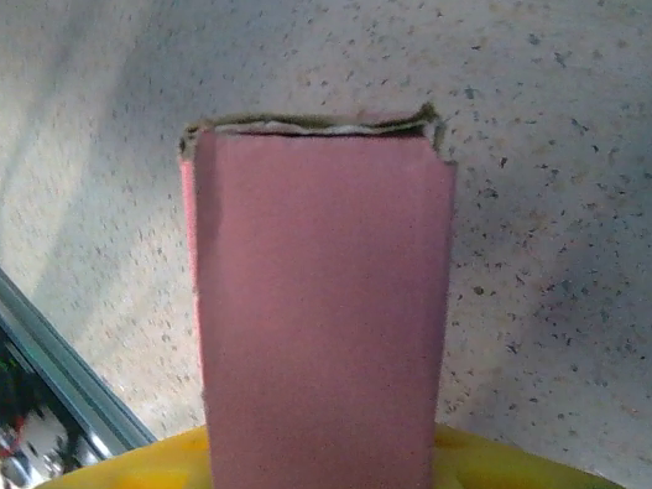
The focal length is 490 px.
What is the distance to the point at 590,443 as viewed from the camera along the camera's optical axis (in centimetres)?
16.6

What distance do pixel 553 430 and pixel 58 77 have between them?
38.2cm

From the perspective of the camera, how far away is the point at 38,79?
37.0 cm

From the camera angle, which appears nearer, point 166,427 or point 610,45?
point 610,45

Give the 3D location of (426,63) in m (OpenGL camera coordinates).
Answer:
(0.039, 0.071, -0.194)

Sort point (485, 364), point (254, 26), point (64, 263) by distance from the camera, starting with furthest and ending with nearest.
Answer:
point (64, 263), point (254, 26), point (485, 364)

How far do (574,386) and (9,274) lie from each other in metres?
0.449

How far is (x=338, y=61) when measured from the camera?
0.710 ft

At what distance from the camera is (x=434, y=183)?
52mm

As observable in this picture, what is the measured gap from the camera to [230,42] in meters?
0.253

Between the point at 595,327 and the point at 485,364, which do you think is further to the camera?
the point at 485,364

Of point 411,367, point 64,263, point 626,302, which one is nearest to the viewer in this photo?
point 411,367

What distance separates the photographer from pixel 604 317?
16.2 cm

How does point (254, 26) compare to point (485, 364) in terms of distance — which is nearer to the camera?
point (485, 364)

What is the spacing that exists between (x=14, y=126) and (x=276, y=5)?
287 millimetres

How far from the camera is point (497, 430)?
0.602 ft

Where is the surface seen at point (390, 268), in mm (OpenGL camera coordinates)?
(7, -3, -54)

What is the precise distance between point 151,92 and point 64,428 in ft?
0.863

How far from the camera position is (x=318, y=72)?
223mm

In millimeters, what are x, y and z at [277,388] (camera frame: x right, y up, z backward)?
(-6, -17, -58)

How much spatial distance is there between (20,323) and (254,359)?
1.464 feet

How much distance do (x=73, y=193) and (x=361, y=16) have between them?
0.252 meters

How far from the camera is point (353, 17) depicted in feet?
0.693
